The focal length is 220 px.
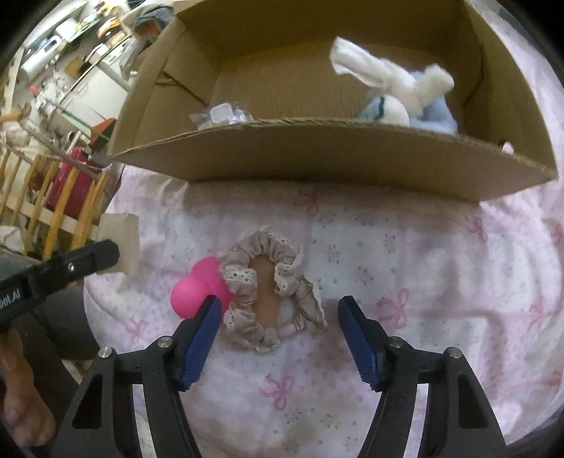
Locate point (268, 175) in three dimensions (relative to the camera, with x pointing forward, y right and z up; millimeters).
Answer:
(151, -9, 50)

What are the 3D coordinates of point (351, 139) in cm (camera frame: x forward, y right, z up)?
(7.7, 2.9, 4.3)

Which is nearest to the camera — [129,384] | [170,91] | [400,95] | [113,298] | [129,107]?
[129,384]

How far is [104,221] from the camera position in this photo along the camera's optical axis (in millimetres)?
117

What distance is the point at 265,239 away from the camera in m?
0.129

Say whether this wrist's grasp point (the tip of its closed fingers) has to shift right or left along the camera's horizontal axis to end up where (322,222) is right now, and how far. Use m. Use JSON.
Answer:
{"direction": "right", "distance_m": 0.026}

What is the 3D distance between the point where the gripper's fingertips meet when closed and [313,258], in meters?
0.035

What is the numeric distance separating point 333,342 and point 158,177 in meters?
0.230

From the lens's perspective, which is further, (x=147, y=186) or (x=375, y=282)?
(x=147, y=186)

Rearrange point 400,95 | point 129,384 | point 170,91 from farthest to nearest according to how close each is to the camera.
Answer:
point 170,91, point 400,95, point 129,384

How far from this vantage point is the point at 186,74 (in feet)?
0.525

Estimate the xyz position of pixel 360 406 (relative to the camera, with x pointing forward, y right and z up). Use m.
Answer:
(0.098, 0.049, -0.099)

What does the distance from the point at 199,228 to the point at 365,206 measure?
5.02 inches

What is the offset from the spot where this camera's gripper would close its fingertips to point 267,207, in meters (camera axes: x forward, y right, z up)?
(0.026, -0.011, 0.063)

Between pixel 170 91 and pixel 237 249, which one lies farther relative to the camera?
pixel 170 91

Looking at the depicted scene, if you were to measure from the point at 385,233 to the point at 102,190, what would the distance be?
5.295ft

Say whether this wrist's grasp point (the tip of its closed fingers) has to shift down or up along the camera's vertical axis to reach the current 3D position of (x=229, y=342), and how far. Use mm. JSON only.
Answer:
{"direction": "down", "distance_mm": 32}

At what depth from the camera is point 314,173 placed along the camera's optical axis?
0.133m

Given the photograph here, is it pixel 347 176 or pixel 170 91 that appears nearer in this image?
pixel 347 176

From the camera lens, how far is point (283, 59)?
0.578 feet

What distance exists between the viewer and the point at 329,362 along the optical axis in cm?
11.7

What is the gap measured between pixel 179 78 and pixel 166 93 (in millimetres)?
27

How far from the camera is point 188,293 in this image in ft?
0.392

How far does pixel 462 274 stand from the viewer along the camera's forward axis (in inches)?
3.83

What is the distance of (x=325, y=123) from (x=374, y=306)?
0.102 metres

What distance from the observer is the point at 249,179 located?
0.167 metres

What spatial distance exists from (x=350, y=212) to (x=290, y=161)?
0.166 feet
